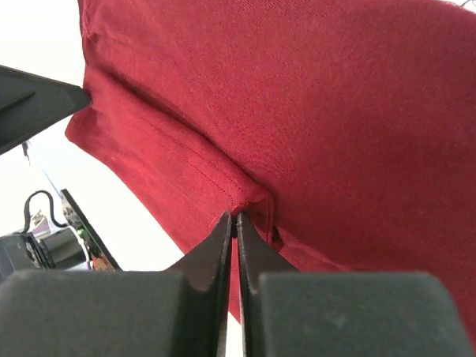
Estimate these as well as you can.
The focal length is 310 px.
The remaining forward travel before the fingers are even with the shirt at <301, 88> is 0.031 meters.
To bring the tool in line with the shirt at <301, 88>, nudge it right.
